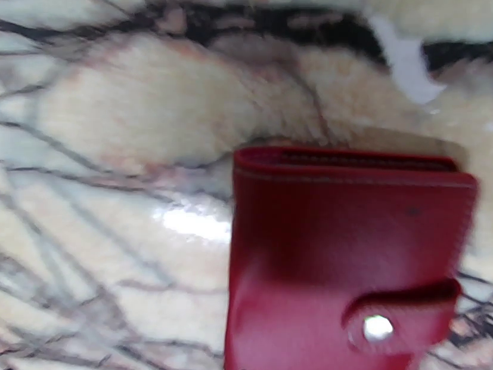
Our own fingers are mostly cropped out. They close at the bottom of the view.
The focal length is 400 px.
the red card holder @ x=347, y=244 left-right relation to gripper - Right
